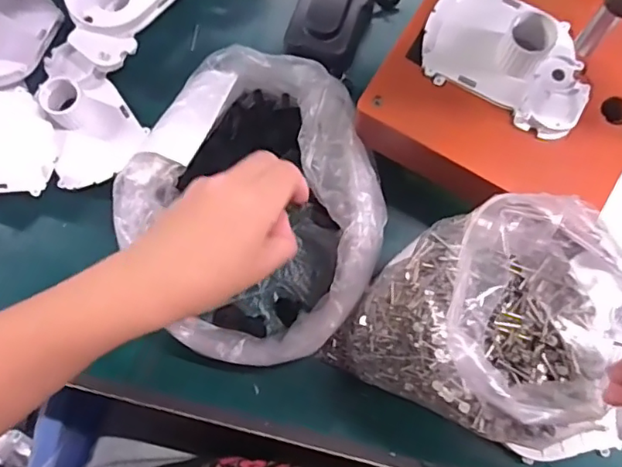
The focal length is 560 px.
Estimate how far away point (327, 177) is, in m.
0.34
